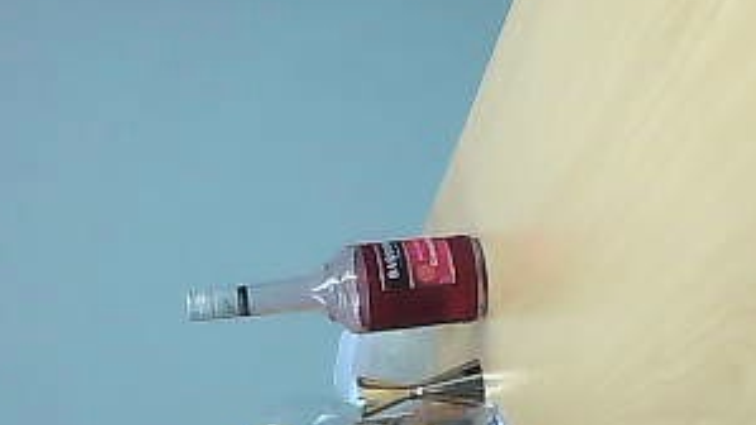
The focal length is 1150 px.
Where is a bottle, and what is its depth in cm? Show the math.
Position in the image: (415, 282)
Endpoints: (187, 305), (484, 275)
Apparent span = √((484 − 187)² + (305 − 275)²) = 299 px
Physical span ≈ 28.9 cm
Distance = focal length × physical span / apparent span = 1150 × 28.9 / 299 = 111.2 cm
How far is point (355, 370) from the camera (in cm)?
133.6
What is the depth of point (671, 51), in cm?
65.9
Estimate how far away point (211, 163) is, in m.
2.46
